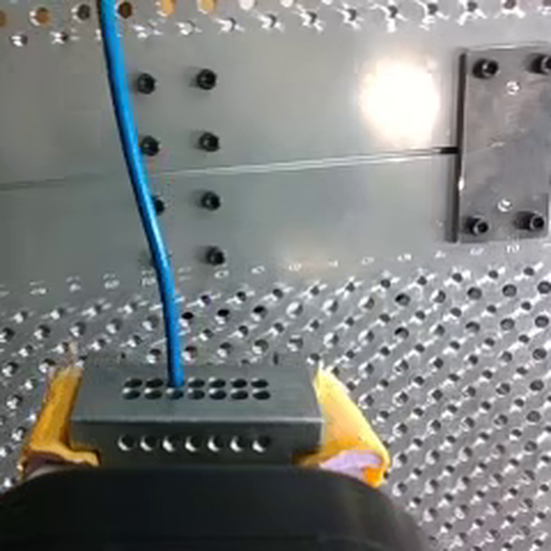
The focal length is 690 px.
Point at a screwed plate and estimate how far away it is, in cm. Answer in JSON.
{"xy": [508, 143], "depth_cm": 35.9}
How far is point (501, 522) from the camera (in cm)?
43.2
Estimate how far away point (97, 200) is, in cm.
36.0
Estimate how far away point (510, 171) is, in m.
0.363
